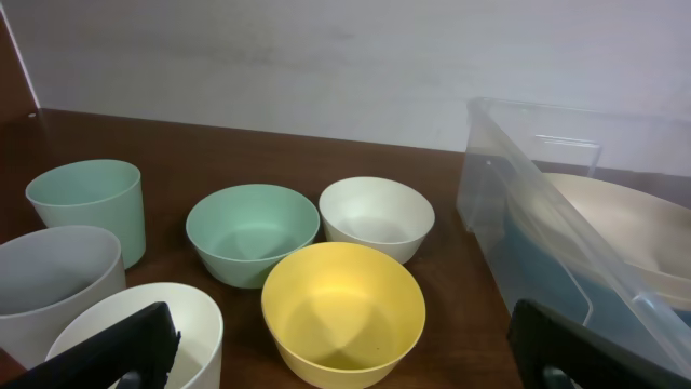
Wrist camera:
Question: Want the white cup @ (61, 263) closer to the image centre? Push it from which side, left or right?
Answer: Left

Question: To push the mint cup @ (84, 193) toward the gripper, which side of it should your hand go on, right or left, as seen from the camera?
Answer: Left

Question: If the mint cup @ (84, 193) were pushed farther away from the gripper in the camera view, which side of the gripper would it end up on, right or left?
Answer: Left

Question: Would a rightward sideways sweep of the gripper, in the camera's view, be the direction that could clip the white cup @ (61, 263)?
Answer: No

